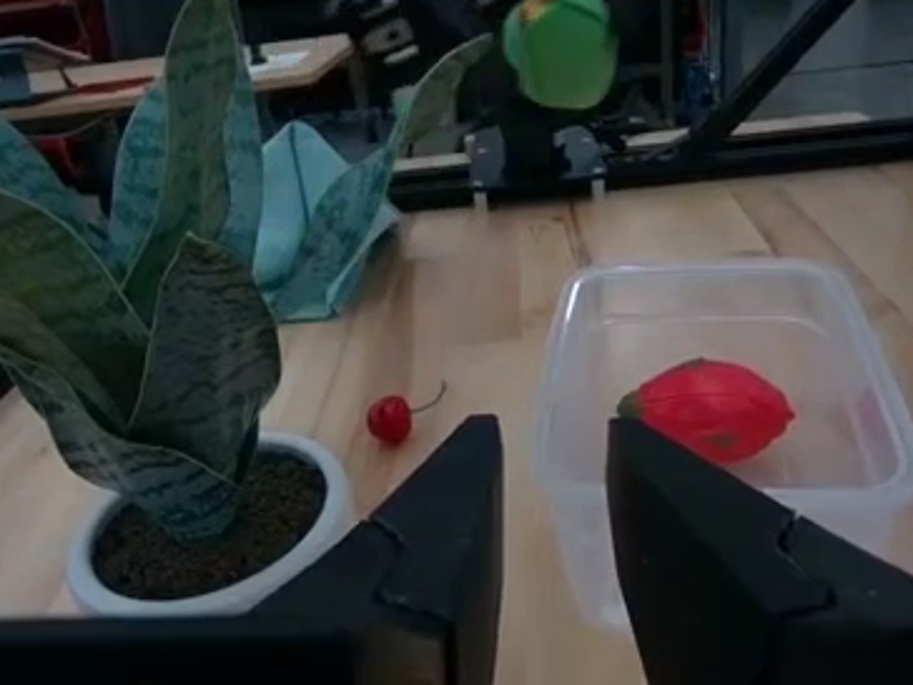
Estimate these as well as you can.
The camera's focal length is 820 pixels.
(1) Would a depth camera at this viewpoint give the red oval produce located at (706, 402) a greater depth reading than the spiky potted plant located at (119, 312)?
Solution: Yes.
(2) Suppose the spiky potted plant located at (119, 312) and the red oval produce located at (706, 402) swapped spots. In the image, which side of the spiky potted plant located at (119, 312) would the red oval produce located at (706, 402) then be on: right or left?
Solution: Left.
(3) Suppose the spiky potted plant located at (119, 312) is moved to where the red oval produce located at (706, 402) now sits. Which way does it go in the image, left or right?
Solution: Right.
